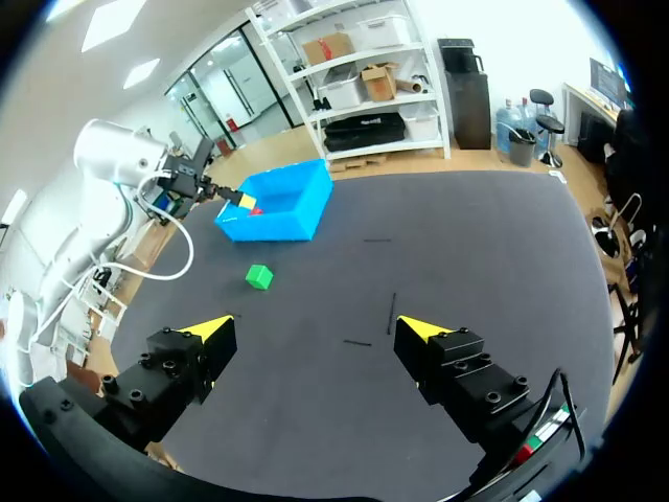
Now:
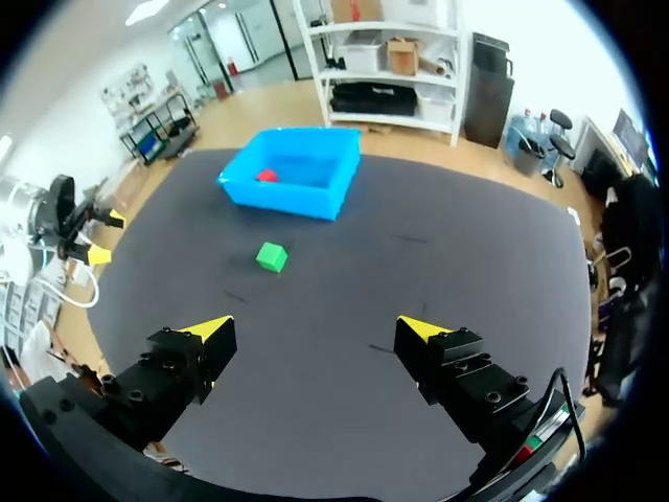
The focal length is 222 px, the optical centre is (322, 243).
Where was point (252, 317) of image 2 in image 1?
[246, 330]
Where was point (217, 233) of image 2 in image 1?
[219, 267]
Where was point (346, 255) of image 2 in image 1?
[322, 266]
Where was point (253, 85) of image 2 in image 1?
[254, 138]
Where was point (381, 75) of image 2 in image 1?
[364, 106]
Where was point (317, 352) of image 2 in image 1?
[298, 354]
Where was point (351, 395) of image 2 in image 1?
[331, 393]
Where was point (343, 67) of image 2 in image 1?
[328, 106]
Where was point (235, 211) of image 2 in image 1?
[233, 248]
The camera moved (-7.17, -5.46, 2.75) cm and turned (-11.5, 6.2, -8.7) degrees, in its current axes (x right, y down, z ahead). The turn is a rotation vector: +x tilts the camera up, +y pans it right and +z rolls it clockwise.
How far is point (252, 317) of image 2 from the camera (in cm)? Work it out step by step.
In image 1: (246, 330)
Lens distortion: too large to triangulate
Depth ≈ 29.3 cm
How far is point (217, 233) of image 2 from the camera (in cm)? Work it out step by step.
In image 1: (219, 267)
Lens distortion: too large to triangulate
Depth ≈ 39.3 cm
